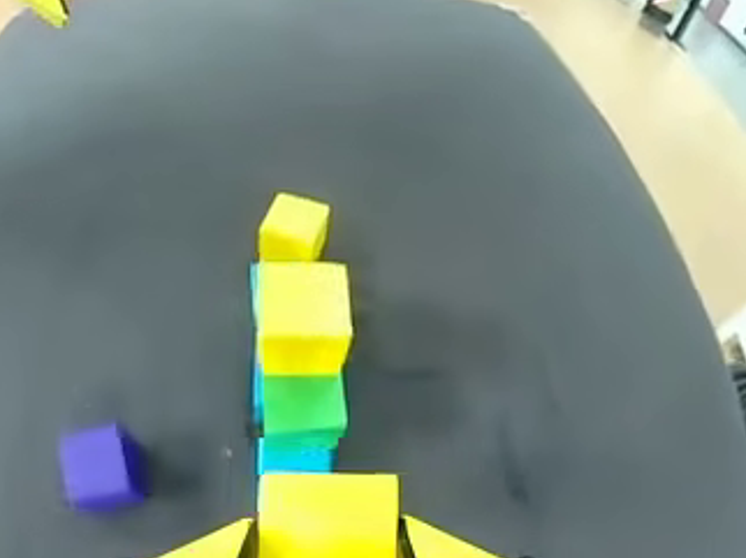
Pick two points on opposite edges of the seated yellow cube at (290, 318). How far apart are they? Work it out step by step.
Real size ~ 3.0 cm
Edge pixels: (258, 318), (350, 318)
Size in pixels = 350 - 258 = 92 px
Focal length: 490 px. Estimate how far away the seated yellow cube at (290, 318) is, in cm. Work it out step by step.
Distance from the camera = focal length * real size / size in pixels = 490 * 3.0 / 92 = 16.0 cm
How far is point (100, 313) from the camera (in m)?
0.25
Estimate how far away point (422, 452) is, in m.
0.24
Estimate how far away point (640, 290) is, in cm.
30.8
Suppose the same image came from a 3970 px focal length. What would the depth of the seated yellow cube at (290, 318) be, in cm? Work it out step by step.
Distance from the camera = focal length * real size / size in pixels = 3970 * 3.0 / 92 = 129.5 cm
